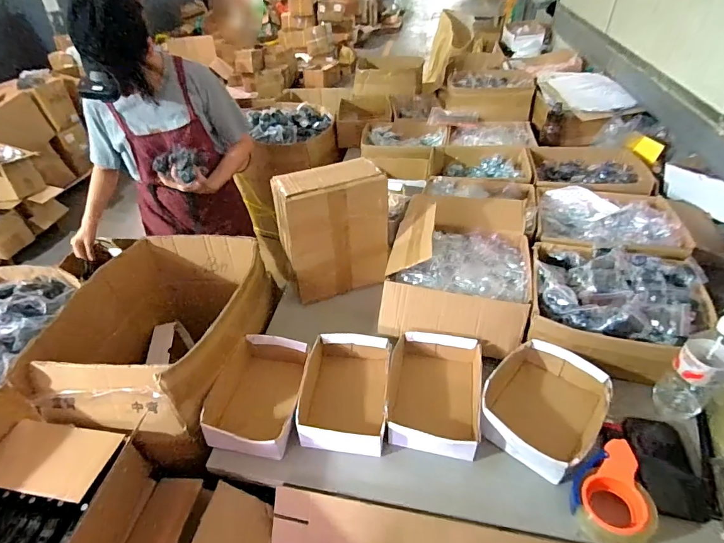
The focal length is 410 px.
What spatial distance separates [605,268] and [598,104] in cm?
105.9

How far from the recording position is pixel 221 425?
0.814 meters

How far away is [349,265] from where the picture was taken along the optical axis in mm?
1056

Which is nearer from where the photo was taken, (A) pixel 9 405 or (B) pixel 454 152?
(A) pixel 9 405

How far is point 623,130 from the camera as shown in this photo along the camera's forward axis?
59.06 inches

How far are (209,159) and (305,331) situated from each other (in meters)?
0.720

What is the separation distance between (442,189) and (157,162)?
893 mm

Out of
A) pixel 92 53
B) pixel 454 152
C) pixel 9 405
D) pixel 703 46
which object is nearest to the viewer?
pixel 9 405

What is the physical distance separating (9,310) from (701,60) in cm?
196.5

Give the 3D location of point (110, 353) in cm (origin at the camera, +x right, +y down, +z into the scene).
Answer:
(-65.6, 21.2, 100.5)

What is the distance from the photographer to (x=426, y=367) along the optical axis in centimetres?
88.5

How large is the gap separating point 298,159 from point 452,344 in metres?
1.255

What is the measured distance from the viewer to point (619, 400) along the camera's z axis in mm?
835

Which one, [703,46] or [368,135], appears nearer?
[703,46]

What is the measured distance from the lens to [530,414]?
830 millimetres

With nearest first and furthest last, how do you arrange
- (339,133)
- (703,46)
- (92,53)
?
(92,53), (703,46), (339,133)

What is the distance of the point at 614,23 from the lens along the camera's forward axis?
5.652 ft

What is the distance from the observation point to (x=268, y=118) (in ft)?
6.092

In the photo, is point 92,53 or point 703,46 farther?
point 703,46

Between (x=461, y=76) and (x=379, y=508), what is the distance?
1690mm

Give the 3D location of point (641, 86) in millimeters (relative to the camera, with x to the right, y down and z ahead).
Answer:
(934, -625, 1472)

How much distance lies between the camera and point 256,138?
68.17 inches

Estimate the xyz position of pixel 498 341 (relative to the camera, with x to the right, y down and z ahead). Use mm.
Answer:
(280, 146, 881)
